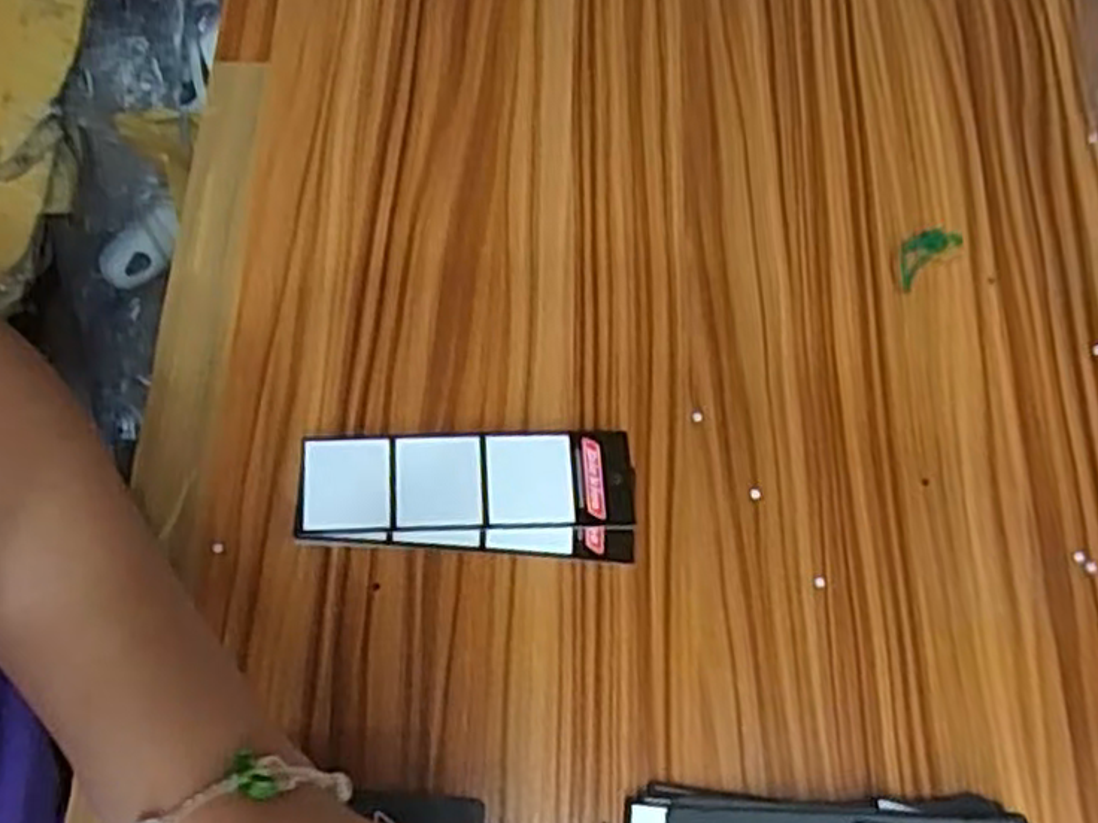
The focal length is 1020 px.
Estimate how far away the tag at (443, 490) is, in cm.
37.0
